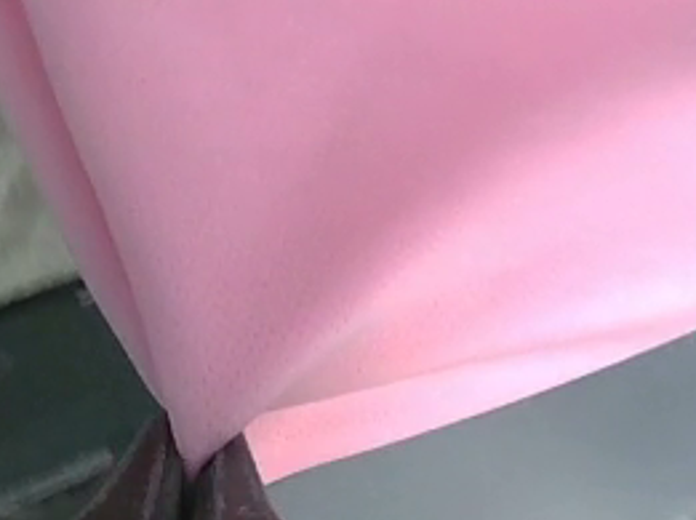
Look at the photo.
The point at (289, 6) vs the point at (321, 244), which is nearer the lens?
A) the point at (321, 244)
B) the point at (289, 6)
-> A)
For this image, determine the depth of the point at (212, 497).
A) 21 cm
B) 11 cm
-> B)
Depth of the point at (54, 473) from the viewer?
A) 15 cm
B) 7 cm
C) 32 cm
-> C)
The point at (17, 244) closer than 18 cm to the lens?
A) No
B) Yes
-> A)
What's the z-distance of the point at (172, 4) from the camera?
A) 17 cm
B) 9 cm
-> A)
